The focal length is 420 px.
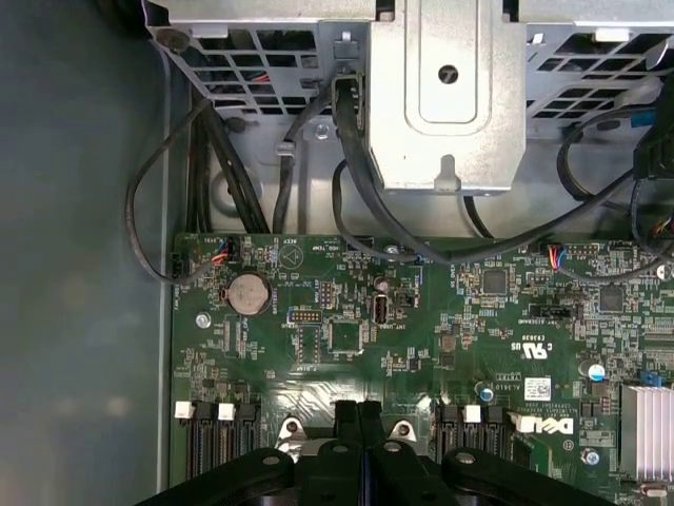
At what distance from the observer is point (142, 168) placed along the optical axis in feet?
0.580

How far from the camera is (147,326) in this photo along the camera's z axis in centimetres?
19.3

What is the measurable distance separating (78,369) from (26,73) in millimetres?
93

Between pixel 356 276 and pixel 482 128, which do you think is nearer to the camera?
pixel 482 128

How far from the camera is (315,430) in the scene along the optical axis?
0.208 meters

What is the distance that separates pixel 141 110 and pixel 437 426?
20.2 cm

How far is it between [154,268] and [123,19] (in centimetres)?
10.4

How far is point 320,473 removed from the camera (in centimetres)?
9.8

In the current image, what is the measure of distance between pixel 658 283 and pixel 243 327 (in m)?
0.208

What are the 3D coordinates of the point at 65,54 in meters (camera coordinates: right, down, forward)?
(-0.084, -0.064, 0.130)

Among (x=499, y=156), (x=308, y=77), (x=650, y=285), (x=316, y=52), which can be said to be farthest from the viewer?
(x=650, y=285)

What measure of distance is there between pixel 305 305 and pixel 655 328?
17.4 cm

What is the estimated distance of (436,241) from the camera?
208mm

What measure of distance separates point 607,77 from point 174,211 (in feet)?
0.667

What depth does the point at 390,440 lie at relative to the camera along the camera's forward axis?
11.9 centimetres

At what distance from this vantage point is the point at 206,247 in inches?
8.34

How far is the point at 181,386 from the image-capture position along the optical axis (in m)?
0.211

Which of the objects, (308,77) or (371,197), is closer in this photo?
(371,197)

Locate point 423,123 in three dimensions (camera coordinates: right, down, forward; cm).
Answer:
(2.7, -4.1, 12.8)

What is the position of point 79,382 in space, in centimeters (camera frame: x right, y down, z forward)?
(-8.8, 4.3, 14.2)

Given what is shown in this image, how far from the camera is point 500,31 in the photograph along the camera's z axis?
12.8 centimetres

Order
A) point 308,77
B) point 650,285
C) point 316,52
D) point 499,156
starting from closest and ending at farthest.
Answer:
point 499,156 → point 316,52 → point 308,77 → point 650,285

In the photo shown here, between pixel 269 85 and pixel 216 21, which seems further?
pixel 269 85
